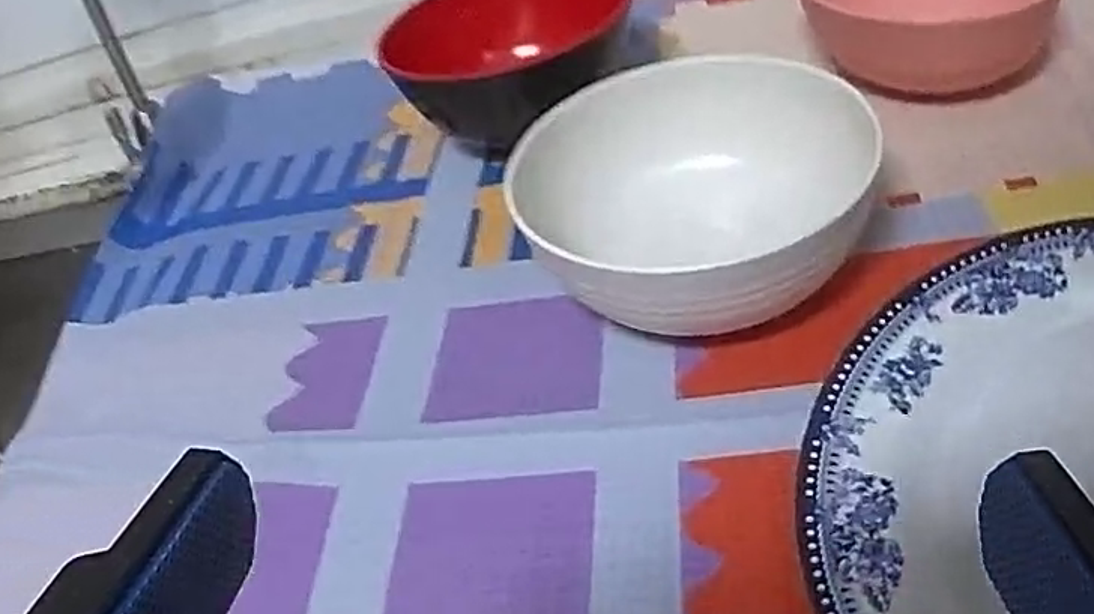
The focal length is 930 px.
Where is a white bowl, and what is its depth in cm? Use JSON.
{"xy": [695, 209], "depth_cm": 34.1}
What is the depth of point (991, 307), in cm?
26.5
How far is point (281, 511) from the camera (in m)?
0.27
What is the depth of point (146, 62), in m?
0.53
